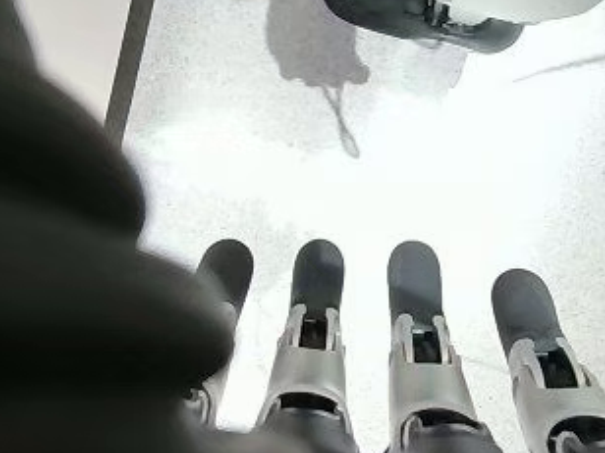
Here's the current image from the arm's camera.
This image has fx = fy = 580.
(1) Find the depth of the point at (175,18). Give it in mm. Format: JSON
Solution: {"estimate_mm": 540}
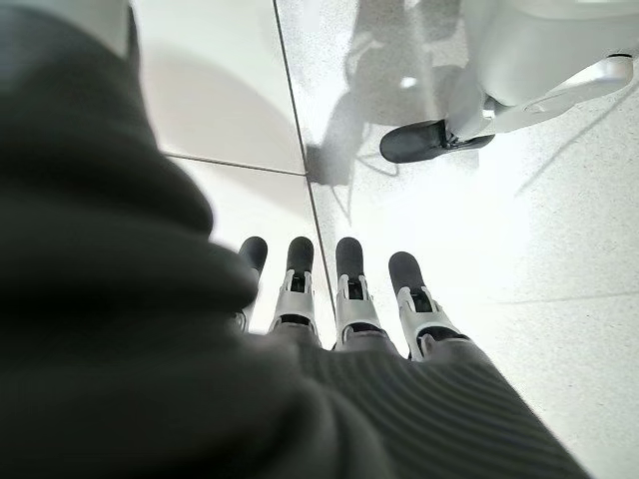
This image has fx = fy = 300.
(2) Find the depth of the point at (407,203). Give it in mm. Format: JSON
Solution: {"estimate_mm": 543}
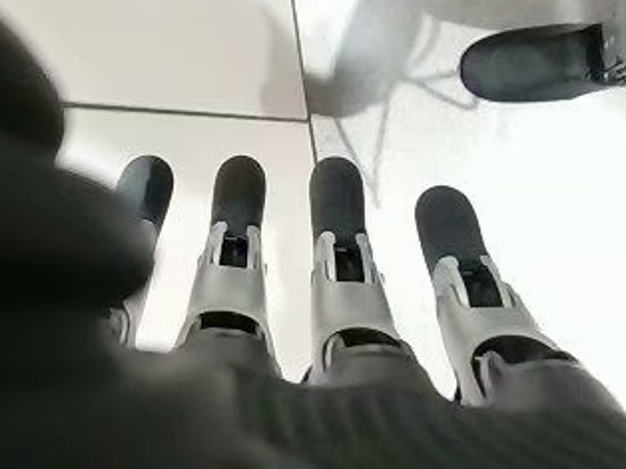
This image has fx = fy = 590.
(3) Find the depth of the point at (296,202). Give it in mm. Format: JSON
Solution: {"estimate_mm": 453}
